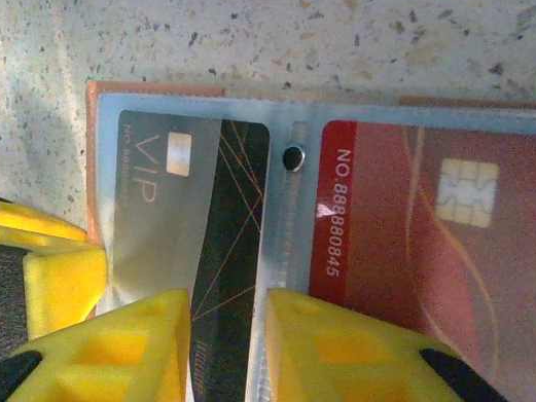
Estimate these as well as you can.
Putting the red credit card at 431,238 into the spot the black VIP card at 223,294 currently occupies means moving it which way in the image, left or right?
left
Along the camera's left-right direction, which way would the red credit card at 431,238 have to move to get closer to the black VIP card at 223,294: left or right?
left
